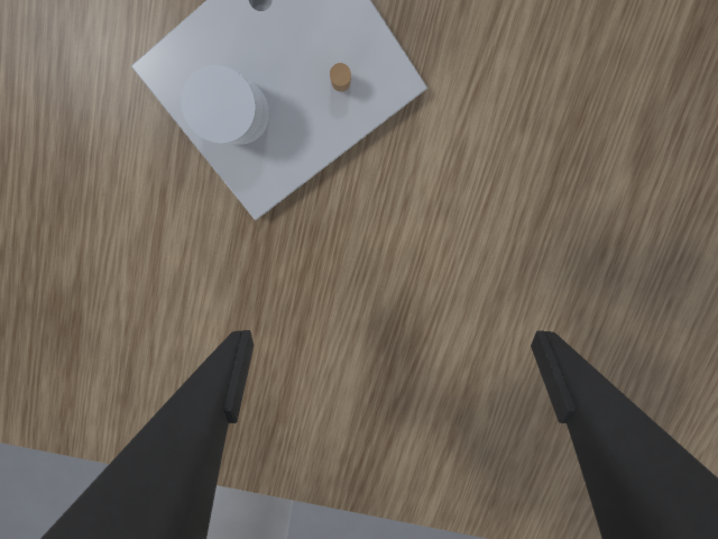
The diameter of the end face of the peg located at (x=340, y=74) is 0.7cm.
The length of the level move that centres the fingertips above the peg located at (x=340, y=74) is 7.3cm.
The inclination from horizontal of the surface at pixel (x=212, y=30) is 0°.
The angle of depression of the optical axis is 75°.
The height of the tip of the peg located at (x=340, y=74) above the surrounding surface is 1.5cm.
